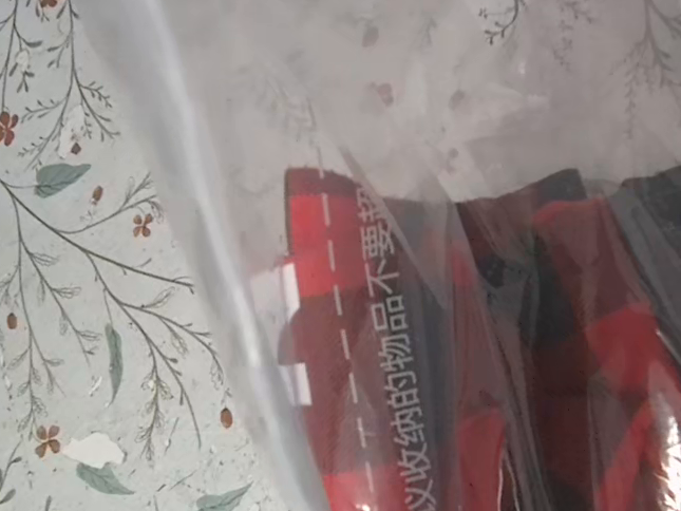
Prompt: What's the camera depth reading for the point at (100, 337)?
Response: 13.4 inches

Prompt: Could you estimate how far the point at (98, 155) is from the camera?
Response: 14.8 inches

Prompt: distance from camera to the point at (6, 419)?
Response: 13.4 inches

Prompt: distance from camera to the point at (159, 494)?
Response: 11.9 inches

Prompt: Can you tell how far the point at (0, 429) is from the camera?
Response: 13.4 inches

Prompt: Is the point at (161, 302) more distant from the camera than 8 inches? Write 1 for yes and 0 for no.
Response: 1

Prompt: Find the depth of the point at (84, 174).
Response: 14.7 inches

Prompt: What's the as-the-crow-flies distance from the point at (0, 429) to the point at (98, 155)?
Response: 5.3 inches

